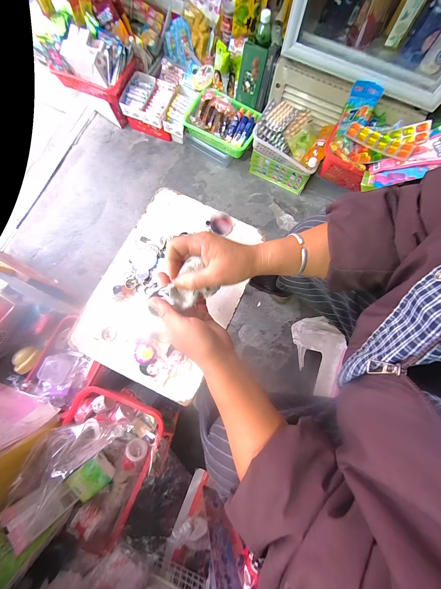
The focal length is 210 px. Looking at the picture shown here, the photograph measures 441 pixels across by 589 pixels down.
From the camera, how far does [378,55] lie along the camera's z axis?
623 millimetres

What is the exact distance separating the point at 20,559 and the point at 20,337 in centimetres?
39.9

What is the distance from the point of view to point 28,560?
0.323 m

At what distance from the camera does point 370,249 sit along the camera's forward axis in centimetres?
25.5

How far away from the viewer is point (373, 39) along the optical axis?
0.712 m

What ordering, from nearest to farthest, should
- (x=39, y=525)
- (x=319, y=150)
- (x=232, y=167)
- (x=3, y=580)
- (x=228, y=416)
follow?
(x=228, y=416)
(x=3, y=580)
(x=39, y=525)
(x=319, y=150)
(x=232, y=167)

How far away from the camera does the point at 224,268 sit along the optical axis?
25.0 centimetres

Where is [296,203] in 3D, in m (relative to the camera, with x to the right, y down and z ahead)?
(0.319, -0.381, 0.890)

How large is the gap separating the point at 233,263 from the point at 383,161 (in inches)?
30.06

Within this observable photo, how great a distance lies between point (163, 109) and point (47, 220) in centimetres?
62.3

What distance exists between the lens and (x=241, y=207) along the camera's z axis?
2.870ft

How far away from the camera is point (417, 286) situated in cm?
17.8

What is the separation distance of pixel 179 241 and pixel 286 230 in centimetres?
72.7

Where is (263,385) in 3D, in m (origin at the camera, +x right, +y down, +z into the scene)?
(0.147, 0.314, 0.730)

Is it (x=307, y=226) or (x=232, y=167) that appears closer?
(x=307, y=226)

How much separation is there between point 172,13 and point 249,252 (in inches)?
45.74

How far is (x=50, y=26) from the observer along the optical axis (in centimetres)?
70.9

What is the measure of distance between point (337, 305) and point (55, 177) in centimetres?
111.9

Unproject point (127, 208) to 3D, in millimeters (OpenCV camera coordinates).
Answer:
(-377, -347, 860)

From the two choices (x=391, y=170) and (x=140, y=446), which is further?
(x=391, y=170)

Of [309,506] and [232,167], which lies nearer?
[309,506]

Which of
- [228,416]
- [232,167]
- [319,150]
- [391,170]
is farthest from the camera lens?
[232,167]

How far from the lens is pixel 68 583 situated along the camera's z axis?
368 millimetres
